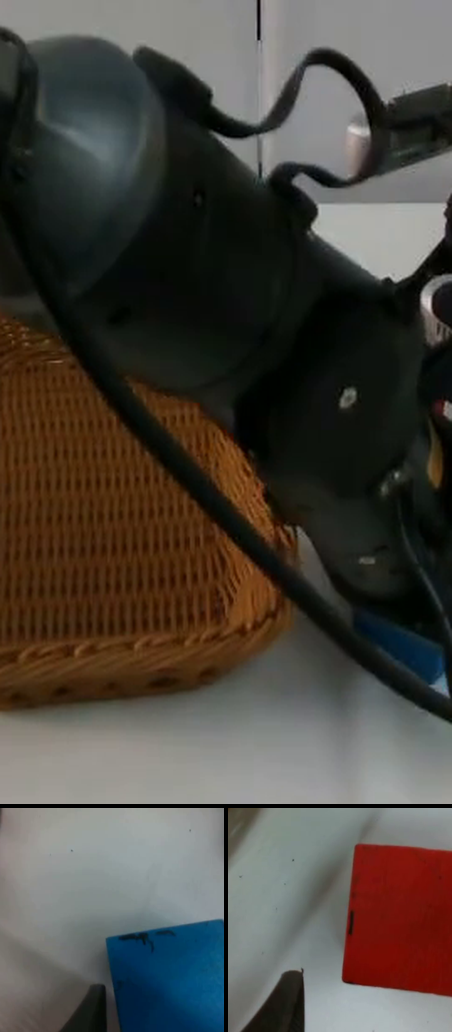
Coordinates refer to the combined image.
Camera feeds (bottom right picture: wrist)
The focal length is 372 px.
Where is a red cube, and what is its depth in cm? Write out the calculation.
Location: (421, 922)
Opposite edges: (414, 991), (429, 850)
Span in the image = √((429 - 414)² + (991 - 850)²) = 142 px
Physical span ≈ 4.7 cm
Depth = focal length · physical span / span in the image = 372 · 4.7 / 142 = 12.3 cm
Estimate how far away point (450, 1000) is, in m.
0.173
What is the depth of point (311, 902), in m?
0.179
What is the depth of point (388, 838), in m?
0.175
